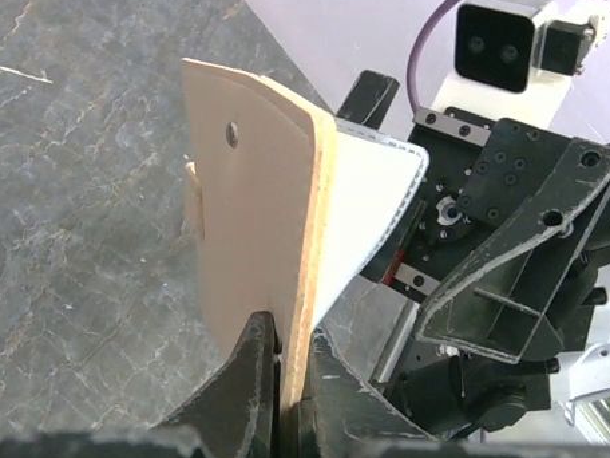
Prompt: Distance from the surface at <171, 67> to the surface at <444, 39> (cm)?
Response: 32.4

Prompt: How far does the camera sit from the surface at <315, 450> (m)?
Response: 0.069

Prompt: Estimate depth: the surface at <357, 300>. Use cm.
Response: 58.5

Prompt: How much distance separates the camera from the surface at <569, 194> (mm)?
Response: 242

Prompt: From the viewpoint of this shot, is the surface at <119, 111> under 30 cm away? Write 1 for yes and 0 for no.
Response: 0

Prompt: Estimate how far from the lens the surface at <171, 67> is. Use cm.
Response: 56.0

